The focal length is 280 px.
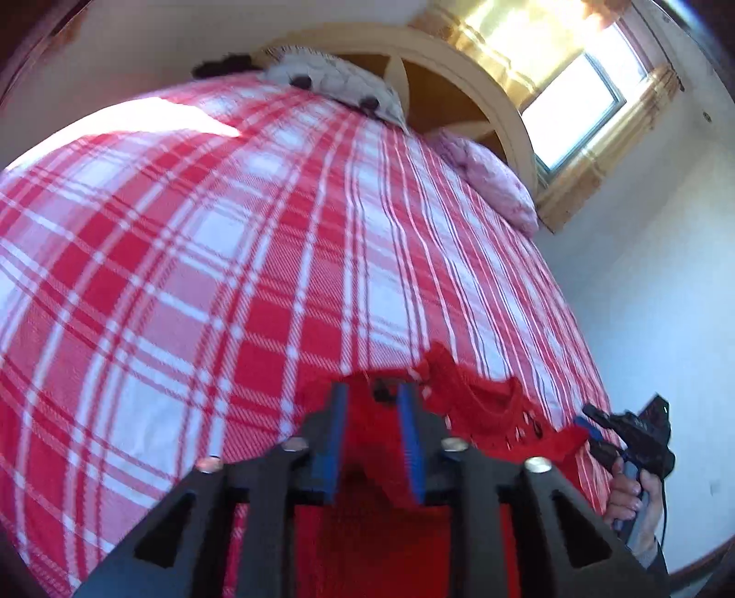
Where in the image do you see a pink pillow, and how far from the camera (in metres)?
(487, 180), 0.976 metres

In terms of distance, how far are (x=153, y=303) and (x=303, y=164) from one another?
309 millimetres

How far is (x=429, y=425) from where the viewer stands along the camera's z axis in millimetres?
94

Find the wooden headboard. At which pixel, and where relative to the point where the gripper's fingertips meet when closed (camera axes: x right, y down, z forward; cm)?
(464, 92), offset (47.9, -116.8, 90.9)

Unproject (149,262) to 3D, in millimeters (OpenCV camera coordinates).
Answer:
(-159, -39, 156)

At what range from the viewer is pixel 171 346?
0.141m

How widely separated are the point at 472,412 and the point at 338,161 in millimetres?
445

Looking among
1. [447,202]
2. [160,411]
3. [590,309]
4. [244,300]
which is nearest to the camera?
[160,411]

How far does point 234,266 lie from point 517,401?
32.9cm

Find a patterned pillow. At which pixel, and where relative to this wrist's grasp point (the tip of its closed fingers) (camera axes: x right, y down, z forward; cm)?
[340,88], offset (-10.3, -82.9, 61.3)

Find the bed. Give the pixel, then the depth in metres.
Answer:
(398, 230), 0.382 metres

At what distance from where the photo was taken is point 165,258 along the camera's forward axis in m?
0.166

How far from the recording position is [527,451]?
25.9cm

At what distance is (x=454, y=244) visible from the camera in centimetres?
50.0

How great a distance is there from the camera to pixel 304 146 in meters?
0.415

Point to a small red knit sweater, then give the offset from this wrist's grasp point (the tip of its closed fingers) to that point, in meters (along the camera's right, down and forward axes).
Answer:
[478, 414], offset (0.102, 0.057, 0.109)

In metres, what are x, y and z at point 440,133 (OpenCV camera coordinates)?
(0.353, -0.916, 1.168)

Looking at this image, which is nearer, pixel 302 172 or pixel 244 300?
pixel 244 300

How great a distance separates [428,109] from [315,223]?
133.5 centimetres

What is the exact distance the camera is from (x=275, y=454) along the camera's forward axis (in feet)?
0.231

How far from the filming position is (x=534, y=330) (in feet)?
1.645

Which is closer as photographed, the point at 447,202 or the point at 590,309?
the point at 447,202
